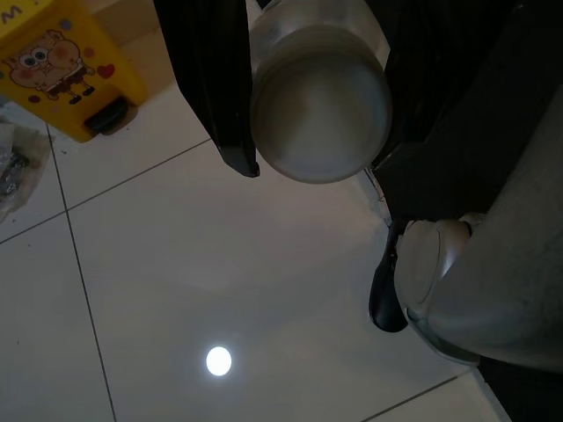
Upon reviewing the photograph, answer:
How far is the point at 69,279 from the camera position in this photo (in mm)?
661

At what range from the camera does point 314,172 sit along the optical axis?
0.304ft

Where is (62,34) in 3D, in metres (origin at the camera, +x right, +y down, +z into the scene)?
(-0.317, -0.264, 0.498)

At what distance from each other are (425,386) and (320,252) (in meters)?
0.258

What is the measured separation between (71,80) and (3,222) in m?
0.355

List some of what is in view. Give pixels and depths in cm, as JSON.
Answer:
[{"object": "pale round-bottomed jar", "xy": [322, 101], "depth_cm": 8.2}, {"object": "yellow cartoon bin", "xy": [62, 61], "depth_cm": 53.0}]

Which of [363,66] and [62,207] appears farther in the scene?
[62,207]

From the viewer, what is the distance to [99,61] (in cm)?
57.9

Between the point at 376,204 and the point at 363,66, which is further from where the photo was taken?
the point at 376,204

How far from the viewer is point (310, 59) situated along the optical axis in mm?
78

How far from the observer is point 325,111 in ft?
0.275

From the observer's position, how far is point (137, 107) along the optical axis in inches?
27.78

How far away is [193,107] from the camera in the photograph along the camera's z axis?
0.077 m

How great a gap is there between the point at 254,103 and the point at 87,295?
69.7 cm

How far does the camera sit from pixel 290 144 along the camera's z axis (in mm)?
89

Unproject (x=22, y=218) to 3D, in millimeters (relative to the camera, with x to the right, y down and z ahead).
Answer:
(-531, 3, 704)

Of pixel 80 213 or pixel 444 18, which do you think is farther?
pixel 80 213

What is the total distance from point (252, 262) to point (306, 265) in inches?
3.72
